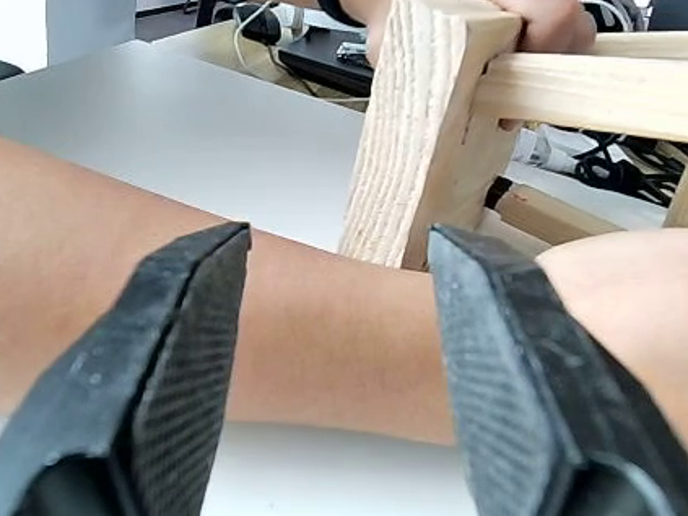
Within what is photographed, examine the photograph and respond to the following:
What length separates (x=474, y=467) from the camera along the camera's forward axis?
76mm

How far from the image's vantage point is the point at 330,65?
59.9cm

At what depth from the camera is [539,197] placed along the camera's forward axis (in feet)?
1.068

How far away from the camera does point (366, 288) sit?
0.505 ft

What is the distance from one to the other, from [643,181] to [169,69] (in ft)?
1.679

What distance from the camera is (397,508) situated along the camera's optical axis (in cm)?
17.1

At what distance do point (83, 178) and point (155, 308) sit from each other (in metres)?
0.110

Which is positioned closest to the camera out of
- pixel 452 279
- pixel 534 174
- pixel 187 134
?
pixel 452 279

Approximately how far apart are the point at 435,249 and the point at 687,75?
0.099 m

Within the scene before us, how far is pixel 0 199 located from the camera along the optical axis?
0.452 feet

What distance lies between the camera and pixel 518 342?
0.061 meters

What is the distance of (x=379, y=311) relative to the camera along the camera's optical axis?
152mm

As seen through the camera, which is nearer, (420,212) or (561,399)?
(561,399)

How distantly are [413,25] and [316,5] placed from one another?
18.9 cm

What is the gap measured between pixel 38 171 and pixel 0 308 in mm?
42

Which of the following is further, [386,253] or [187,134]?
[187,134]

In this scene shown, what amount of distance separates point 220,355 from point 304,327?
0.063 metres

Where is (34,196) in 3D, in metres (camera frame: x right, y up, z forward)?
(-0.089, 0.018, 0.142)

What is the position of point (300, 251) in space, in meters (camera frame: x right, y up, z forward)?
(-0.014, 0.002, 0.157)

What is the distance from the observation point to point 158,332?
62 mm

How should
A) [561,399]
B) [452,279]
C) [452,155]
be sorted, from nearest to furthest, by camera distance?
[561,399]
[452,279]
[452,155]

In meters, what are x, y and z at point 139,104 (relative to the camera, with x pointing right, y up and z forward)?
(-0.168, 0.126, 0.397)

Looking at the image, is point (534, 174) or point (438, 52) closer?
point (438, 52)
